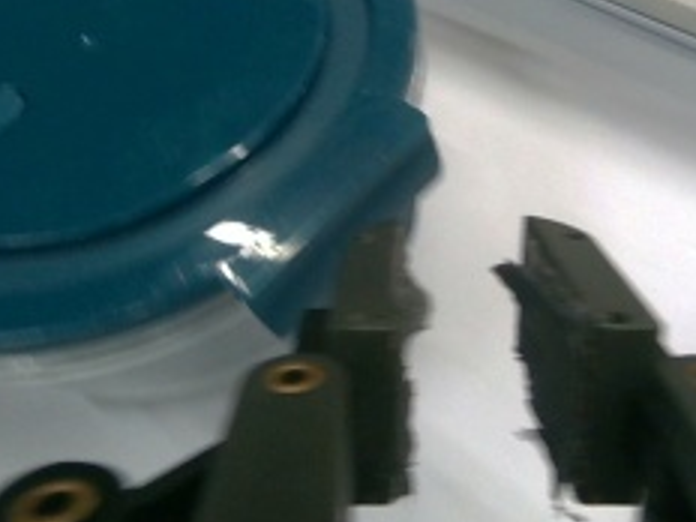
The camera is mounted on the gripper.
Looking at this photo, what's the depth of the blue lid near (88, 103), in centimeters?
The blue lid near (88, 103) is at a depth of 14.0 cm.
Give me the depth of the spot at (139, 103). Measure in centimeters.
The camera is separated from the spot at (139, 103) by 13.7 cm.
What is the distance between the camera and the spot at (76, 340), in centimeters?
The distance between the lens and the spot at (76, 340) is 11.5 cm.
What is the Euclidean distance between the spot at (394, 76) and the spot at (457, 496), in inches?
The straight-line distance between the spot at (394, 76) and the spot at (457, 496) is 3.8 in.
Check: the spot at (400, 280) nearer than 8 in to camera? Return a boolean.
true
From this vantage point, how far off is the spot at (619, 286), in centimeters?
The camera sees the spot at (619, 286) at a depth of 8.0 cm.
